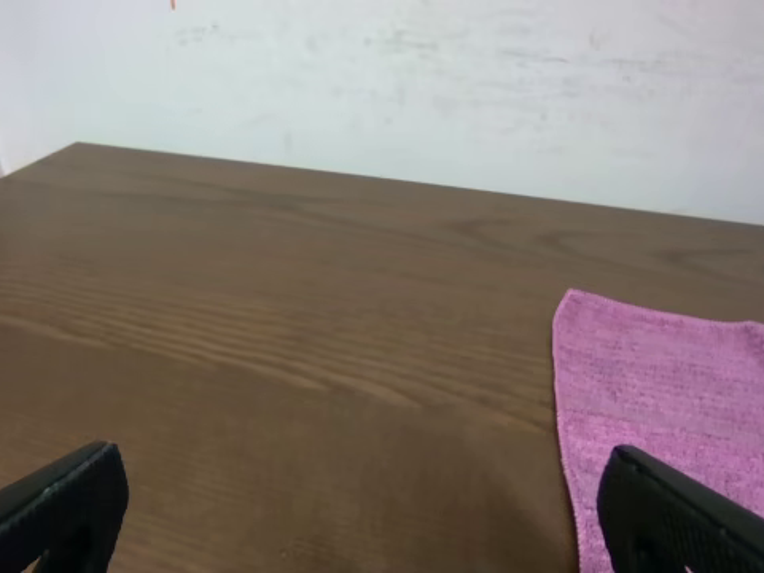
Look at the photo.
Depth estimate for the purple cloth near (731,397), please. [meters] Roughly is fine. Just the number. 0.34
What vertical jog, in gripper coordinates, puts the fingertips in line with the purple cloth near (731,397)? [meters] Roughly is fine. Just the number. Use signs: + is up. -0.14
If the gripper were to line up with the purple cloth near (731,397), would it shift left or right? right
